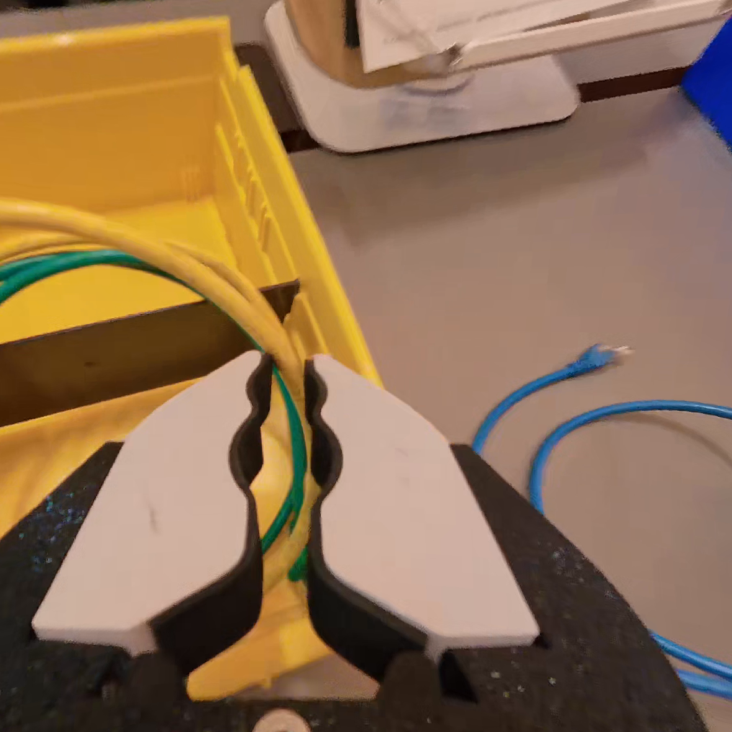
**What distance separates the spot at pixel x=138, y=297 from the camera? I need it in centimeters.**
~28.5 centimeters

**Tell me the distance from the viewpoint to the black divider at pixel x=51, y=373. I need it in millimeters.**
~207 millimeters

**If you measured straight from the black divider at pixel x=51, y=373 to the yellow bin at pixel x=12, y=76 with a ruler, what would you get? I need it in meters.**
~0.143 meters

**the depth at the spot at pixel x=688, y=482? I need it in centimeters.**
~32.6 centimeters

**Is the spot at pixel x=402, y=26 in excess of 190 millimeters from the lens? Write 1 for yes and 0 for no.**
1

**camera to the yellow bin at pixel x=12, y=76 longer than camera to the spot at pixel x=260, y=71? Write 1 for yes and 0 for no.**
0

